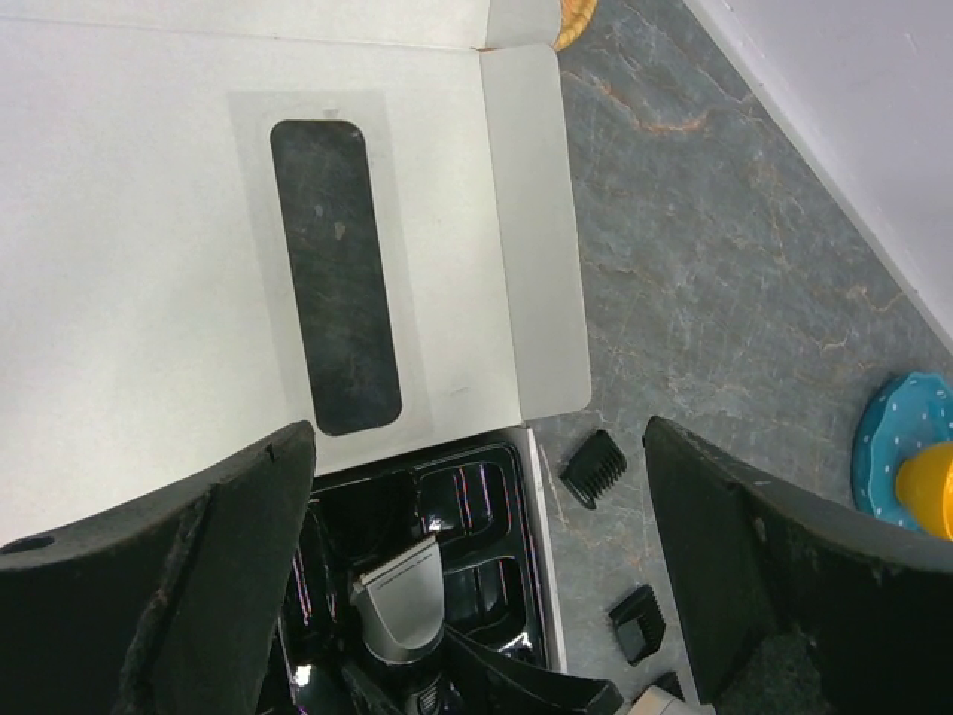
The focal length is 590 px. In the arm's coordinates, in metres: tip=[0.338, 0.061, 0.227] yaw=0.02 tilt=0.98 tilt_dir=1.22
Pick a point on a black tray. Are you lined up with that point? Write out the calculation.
Black tray: at (484, 514)
Where the gripper would land if lowered straight down: (333, 399)
Gap right in the picture ≈ 0.093 m
Gap up in the picture ≈ -0.072 m
Picture right, in the arm's axes = (cos(yaw), sin(yaw)) = (cos(0.02), sin(0.02)) = (1.000, 0.020)
Picture up, in the arm's axes = (-sin(yaw), cos(yaw)) = (-0.020, 1.000)
Move = gap right × picture right + gap up × picture up = 0.093 × (1.000, 0.020) + (-0.072) × (-0.020, 1.000) = (0.094, -0.070) m
New position = tip + move = (0.338, 0.061) + (0.094, -0.070) = (0.432, -0.009) m
Length of the move = √(0.094² + (-0.070)²) = 0.117 m
Lined up (within 0.02 m)? 0.117 ≥ 0.02, so no
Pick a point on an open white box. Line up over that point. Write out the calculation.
Open white box: at (151, 298)
Where the gripper would land if lowered straight down: (333, 399)
Gap right in the picture ≈ -0.078 m
Gap up in the picture ≈ 0.047 m
Picture right, in the arm's axes = (cos(yaw), sin(yaw)) = (cos(0.02), sin(0.02)) = (1.000, 0.020)
Picture up, in the arm's axes = (-sin(yaw), cos(yaw)) = (-0.020, 1.000)
Move = gap right × picture right + gap up × picture up = -0.078 × (1.000, 0.020) + 0.047 × (-0.020, 1.000) = (-0.079, 0.045) m
New position = tip + move = (0.338, 0.061) + (-0.079, 0.045) = (0.259, 0.106) m
Length of the move = √((-0.079)² + 0.045²) = 0.091 m
Lined up already (within 0.02 m)? 0.091 ≥ 0.02, so no
